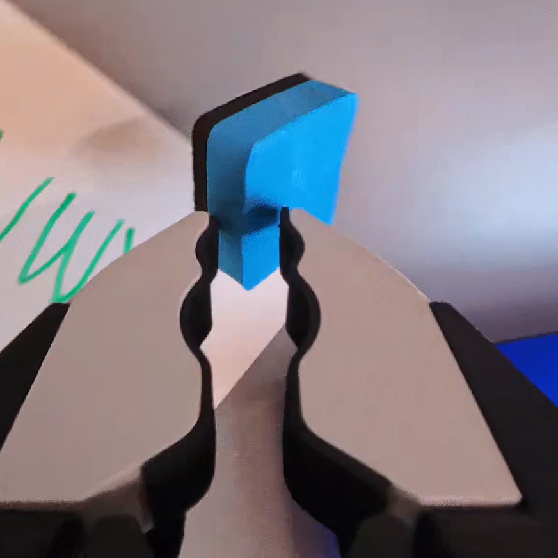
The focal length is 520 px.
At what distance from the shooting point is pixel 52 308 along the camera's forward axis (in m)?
0.093

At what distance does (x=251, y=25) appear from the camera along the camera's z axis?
0.199 meters

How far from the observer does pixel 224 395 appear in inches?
9.91

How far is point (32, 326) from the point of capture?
0.088 m

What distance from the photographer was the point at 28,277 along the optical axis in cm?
21.2

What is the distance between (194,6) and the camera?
19.2cm

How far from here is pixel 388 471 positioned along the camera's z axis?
0.069 m
